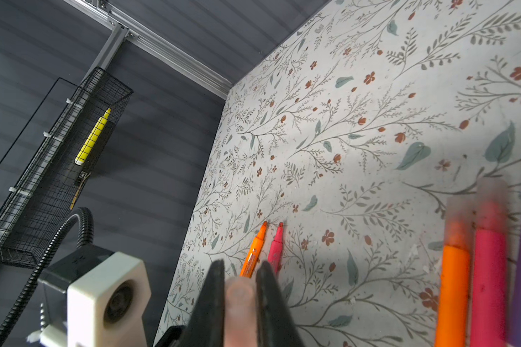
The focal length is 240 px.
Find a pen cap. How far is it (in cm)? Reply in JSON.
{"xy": [459, 204], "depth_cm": 17.9}
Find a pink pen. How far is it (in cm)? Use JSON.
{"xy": [277, 245], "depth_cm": 32.5}
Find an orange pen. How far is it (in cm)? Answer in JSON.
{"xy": [452, 312], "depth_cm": 15.8}
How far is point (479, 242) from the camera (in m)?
0.161
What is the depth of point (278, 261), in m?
0.320
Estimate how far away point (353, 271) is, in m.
0.236
